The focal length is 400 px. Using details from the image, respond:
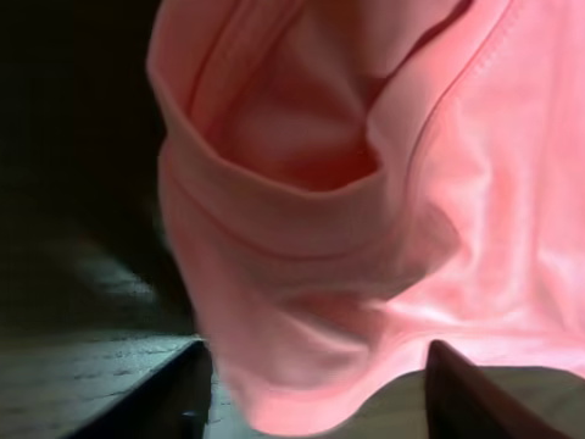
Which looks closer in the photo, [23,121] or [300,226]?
[23,121]

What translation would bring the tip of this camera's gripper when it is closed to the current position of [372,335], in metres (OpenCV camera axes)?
(0.020, 0.001, 0.023)

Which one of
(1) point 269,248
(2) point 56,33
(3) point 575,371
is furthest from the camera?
(3) point 575,371

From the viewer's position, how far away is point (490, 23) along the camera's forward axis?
9.5 cm

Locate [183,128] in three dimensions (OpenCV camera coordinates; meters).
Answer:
(-0.022, -0.018, 0.080)

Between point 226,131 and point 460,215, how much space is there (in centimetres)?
7.4

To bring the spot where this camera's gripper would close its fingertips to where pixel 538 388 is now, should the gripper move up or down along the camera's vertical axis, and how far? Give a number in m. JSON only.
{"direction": "down", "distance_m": 0.046}

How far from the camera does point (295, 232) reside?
93mm

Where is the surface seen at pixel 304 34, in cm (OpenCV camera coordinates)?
(0.2, -3.9, 8.3)

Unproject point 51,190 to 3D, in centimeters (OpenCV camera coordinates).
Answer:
(-4.7, -0.6, 7.9)

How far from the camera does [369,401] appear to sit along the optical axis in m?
0.14

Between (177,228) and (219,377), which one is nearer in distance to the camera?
(177,228)

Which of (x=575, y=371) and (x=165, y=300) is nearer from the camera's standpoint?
(x=165, y=300)

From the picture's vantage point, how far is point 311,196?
0.09 m

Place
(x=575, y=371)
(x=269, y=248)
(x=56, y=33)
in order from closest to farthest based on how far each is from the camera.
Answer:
(x=56, y=33) < (x=269, y=248) < (x=575, y=371)

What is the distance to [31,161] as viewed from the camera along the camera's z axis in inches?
2.99

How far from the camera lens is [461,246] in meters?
0.12

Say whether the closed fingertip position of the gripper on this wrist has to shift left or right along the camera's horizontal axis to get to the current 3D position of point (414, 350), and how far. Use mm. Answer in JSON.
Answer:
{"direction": "right", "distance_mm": 39}

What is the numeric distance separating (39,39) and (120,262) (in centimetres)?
4.5

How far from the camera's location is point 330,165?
95mm

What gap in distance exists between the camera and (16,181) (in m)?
0.08

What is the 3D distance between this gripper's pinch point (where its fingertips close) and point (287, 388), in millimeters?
22

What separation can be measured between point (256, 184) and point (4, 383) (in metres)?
0.07

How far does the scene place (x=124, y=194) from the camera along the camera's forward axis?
0.08 metres

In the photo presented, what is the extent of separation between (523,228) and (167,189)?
114 mm

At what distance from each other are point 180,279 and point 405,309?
0.07 metres

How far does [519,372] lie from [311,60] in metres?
0.16
